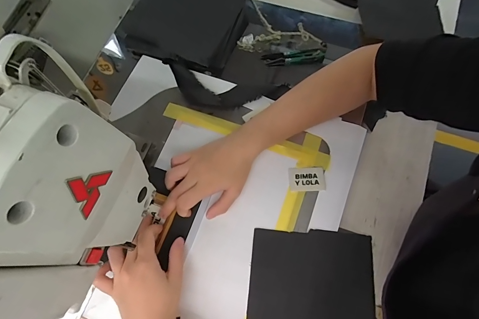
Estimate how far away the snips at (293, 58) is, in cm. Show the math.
Edge pixels: (261, 60), (325, 55)
Physical size ≈ 10.6 cm
Apparent size = √((325 - 261)² + (60 - 55)²) = 64 px
Focal length ≈ 280 px
Depth = focal length · physical size / apparent size = 280 · 10.6 / 64 = 46.4 cm
